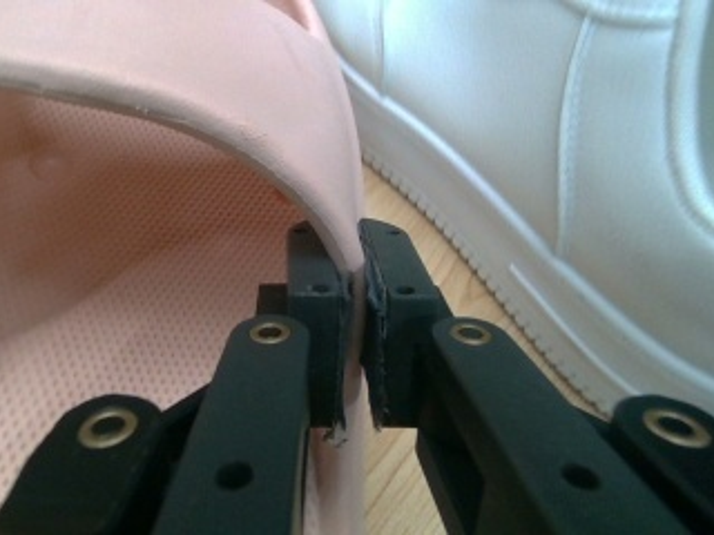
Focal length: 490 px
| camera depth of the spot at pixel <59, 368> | 11.6 cm |
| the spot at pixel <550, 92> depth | 13.7 cm |
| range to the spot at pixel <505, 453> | 5.4 cm |
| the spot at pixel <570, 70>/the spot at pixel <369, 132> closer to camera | The spot at pixel <570, 70> |
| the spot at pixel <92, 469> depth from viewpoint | 5.0 cm |
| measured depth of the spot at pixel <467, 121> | 15.8 cm |
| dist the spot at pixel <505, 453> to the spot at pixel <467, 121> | 12.5 cm |
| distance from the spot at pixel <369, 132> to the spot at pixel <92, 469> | 16.4 cm |
